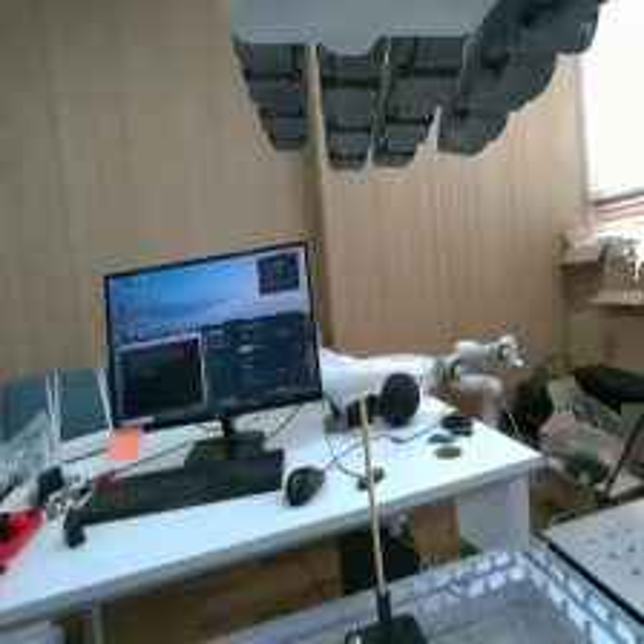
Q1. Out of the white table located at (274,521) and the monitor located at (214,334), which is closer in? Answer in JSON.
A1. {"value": "white table"}

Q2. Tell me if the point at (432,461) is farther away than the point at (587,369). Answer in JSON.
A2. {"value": false}

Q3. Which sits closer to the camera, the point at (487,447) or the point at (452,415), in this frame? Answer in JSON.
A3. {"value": "point at (487,447)"}

